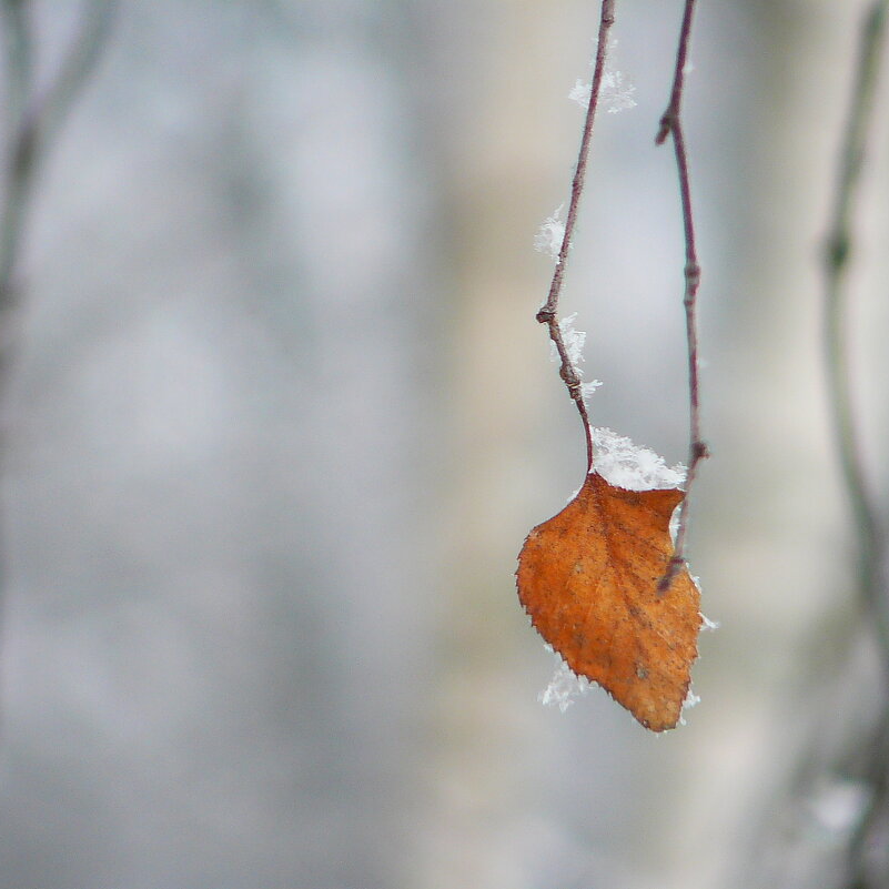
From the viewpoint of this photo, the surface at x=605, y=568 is 18 centimetres away.
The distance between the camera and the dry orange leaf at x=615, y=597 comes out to 18 centimetres.
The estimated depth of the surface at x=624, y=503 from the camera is 18 centimetres.
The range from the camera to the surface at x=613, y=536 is 18 centimetres.
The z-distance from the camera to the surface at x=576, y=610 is 18 centimetres.
